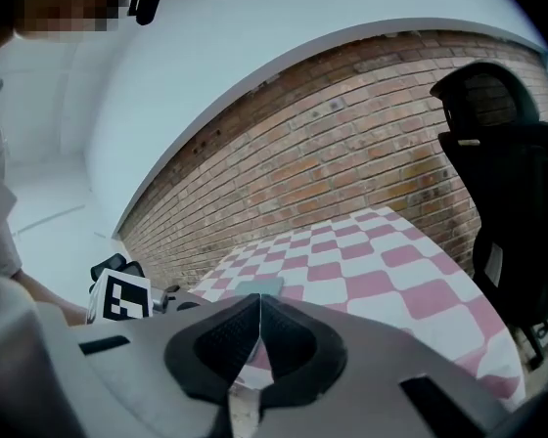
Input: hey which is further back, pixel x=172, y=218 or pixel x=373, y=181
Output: pixel x=172, y=218
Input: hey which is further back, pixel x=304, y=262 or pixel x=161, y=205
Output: pixel x=161, y=205
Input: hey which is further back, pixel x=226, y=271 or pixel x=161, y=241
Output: pixel x=161, y=241
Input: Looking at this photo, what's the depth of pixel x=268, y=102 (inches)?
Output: 22.0 inches
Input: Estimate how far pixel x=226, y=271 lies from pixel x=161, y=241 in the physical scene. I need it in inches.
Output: 40.9 inches
